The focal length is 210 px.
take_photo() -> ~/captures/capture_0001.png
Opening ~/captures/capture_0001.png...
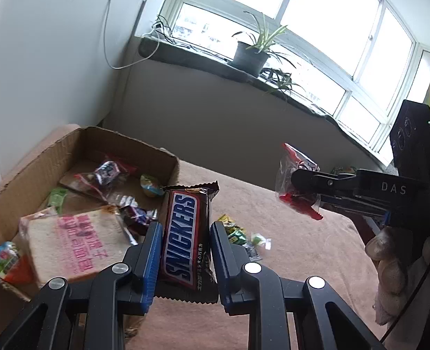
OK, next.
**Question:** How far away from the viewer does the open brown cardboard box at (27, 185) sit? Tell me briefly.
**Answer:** Approximately 17.2 cm.

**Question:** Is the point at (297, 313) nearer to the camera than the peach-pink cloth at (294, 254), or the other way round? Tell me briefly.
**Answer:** The closer one is the point at (297, 313).

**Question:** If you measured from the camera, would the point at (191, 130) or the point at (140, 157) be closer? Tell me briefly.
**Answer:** That's the point at (140, 157).

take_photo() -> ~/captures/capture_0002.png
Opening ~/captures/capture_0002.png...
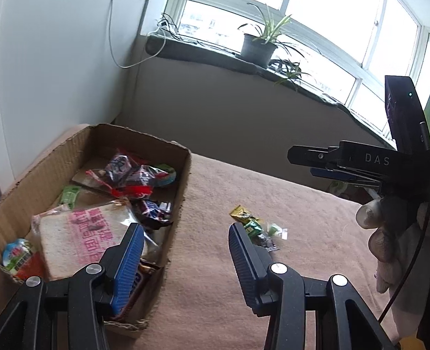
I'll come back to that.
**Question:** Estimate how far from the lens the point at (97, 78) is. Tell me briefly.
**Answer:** Approximately 44.4 cm.

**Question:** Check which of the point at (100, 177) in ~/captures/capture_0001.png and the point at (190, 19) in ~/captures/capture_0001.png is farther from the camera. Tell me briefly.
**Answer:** The point at (190, 19) in ~/captures/capture_0001.png is deeper.

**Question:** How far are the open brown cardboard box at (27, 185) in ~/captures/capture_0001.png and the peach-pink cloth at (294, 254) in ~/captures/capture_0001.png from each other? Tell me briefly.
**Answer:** ~42.4 cm

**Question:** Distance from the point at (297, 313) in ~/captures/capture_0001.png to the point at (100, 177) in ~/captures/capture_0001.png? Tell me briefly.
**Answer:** approx 26.9 cm

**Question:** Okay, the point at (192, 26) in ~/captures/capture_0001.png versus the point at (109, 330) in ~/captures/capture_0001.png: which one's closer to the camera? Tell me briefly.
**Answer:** The point at (109, 330) in ~/captures/capture_0001.png is the nearer one.

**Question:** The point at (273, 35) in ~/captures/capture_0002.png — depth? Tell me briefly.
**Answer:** I'd estimate 72.1 cm.

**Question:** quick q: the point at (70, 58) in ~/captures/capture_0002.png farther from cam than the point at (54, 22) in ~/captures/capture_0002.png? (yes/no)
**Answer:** Yes

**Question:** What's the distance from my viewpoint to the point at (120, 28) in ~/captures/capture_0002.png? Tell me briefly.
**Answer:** 45.6 cm, roughly.

